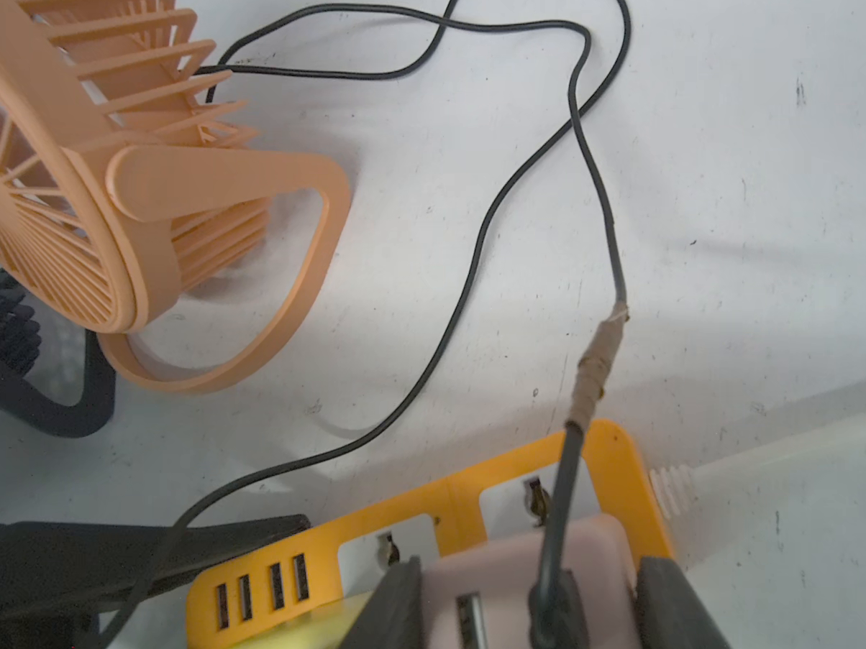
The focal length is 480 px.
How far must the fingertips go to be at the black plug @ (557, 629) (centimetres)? 2.0 centimetres
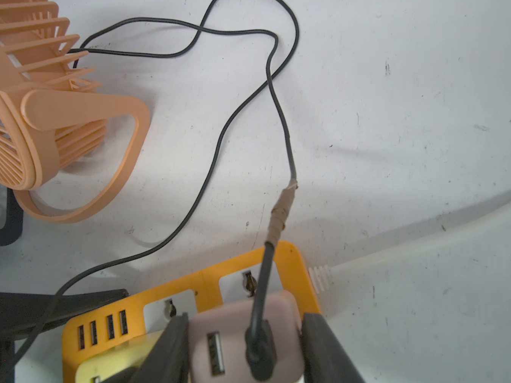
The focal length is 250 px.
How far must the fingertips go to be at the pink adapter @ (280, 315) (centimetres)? 2.1 centimetres
